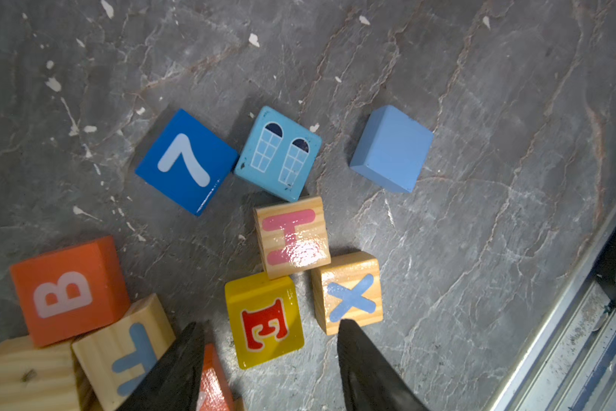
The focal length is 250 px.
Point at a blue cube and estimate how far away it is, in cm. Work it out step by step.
Position in the image: (393, 147)
Endpoints: (361, 136), (424, 162)
Span in pixels = √((424 - 361)² + (162 - 136)²) = 68 px
Real span ≈ 3.2 cm
Depth = focal length · real span / span in pixels = 250 · 3.2 / 68 = 11.8 cm
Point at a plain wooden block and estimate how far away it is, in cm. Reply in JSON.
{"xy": [33, 385], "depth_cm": 9.0}
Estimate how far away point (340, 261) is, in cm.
12.0
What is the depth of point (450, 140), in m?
0.142
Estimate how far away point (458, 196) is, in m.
0.145
